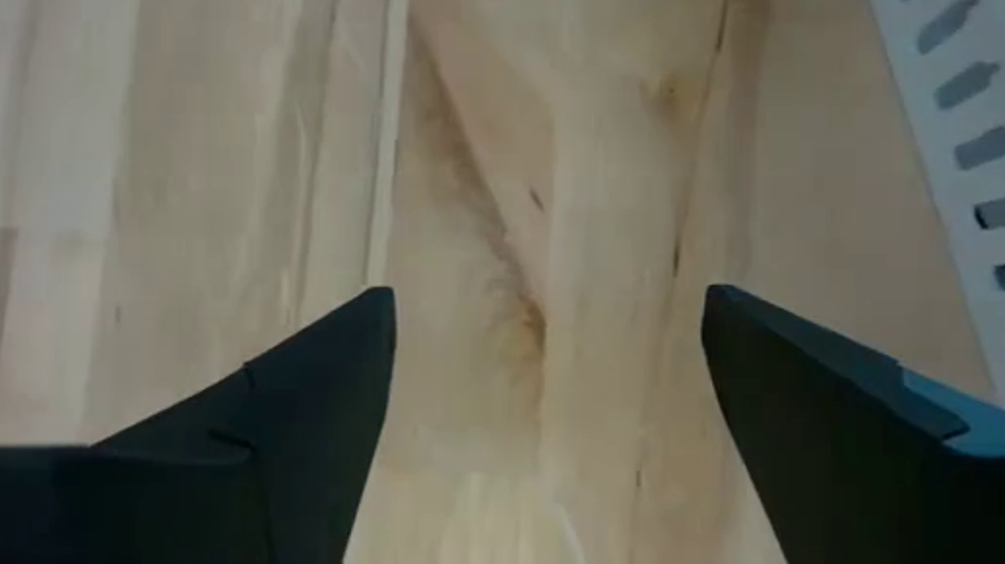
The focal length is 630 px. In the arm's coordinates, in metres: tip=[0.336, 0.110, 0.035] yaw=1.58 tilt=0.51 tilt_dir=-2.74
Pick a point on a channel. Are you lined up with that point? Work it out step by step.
Channel: at (980, 138)
Where the gripper would land: (599, 309)
Offset right in the picture: about 0.087 m
Offset up in the picture: about 0.039 m
Picture right, in the arm's axes = (cos(yaw), sin(yaw)) = (cos(1.58), sin(1.58)) = (-0.009, 1.000)
Picture up, in the arm's axes = (-sin(yaw), cos(yaw)) = (-1.000, -0.009)
Move = offset right * picture right + offset up * picture up = 0.087 * (-0.009, 1.000) + 0.039 * (-1.000, -0.009) = (-0.040, 0.087) m
New position = tip + move = (0.336, 0.110) + (-0.040, 0.087) = (0.296, 0.197) m
Length of the move = sqrt((-0.040)^2 + 0.087^2) = 0.096 m
Lined up (within 0.02 m)? 0.096 >= 0.02, so no
